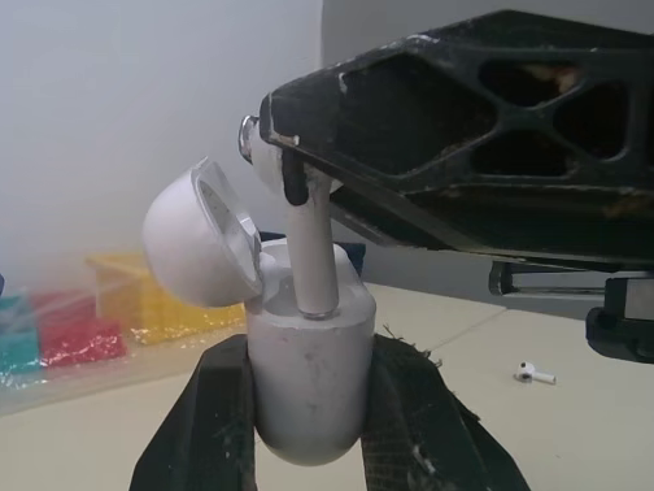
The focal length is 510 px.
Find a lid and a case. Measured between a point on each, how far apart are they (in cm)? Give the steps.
Lid: pixel (191, 235), depth ≈ 6.8 cm
Case: pixel (312, 396), depth ≈ 7.7 cm
Difference in the image plane ≈ 2.9 cm
Depth difference = 7.7 - 6.8 = 0.9 cm
Straight-line distance = sqrt(difference in the image plane^2 + depth difference^2) = sqrt(2.9^2 + 0.9^2) = 3.0 cm
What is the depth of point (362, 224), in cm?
7.8
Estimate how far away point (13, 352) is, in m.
0.41
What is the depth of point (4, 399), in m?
0.35
